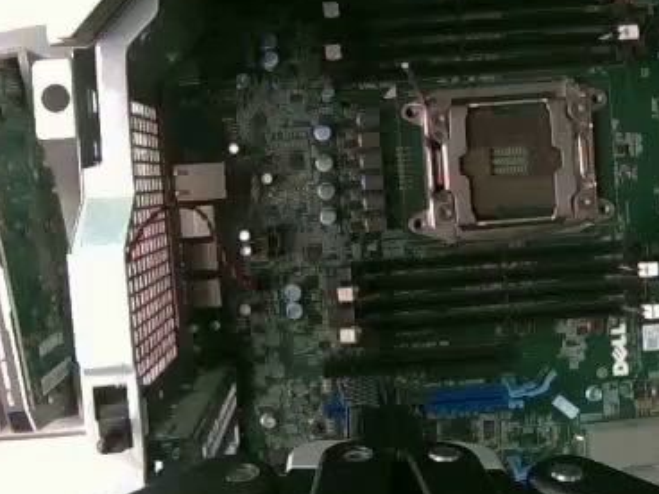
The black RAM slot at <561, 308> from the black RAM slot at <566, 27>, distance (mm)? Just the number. 141
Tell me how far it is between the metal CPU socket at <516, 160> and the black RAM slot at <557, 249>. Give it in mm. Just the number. 50
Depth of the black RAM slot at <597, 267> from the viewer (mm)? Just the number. 354
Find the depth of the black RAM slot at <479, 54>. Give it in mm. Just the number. 353
